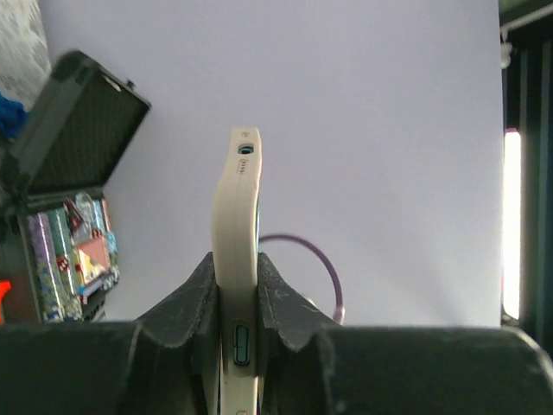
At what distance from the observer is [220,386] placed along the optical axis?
11.1 centimetres

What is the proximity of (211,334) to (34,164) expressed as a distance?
0.487 m

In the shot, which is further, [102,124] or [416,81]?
[416,81]

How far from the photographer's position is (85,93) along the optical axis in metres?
0.482

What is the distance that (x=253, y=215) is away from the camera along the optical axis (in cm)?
10.0

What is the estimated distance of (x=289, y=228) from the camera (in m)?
0.848

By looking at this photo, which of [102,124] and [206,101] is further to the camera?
[206,101]

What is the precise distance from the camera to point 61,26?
29.00 inches

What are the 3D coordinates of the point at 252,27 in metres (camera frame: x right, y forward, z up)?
(-0.051, 0.780, 0.379)

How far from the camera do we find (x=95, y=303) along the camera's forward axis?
2.151 ft

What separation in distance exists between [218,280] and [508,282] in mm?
3060

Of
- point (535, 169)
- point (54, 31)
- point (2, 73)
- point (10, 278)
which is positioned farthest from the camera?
point (535, 169)

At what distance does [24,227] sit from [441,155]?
812 mm

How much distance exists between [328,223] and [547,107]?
2.037 m

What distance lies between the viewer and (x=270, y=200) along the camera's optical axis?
2.738ft

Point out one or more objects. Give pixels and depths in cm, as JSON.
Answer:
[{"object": "cream phone case", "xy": [238, 207], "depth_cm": 9.9}]

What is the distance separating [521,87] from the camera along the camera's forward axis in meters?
2.363

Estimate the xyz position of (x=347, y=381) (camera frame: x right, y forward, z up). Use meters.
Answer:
(0.006, 0.032, -0.015)
